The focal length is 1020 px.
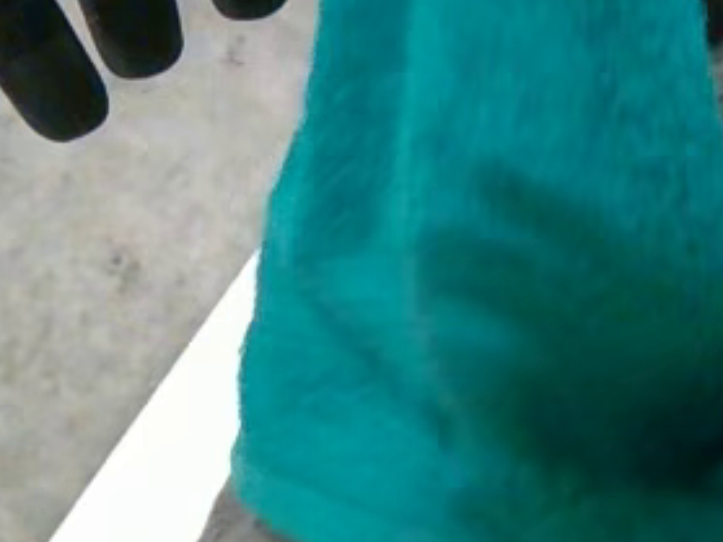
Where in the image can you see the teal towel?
(594, 392)

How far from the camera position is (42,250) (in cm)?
72.4

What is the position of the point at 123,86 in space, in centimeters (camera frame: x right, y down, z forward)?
(-17.5, -13.4, 78.6)

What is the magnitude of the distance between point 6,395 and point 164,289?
0.450 ft

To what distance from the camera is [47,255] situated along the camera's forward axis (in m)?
0.72

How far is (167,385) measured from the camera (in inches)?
29.05

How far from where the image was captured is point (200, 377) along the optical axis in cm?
70.5

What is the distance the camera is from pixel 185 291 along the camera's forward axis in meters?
0.77

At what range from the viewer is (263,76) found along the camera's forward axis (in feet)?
2.80

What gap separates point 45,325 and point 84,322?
0.03 m

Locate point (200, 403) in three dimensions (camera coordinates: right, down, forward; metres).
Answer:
(-0.105, 0.088, 0.673)

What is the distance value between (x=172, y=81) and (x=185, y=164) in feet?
0.22

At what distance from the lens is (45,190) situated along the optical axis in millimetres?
736

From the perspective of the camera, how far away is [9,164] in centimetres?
72.7

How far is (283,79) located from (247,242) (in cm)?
14.8
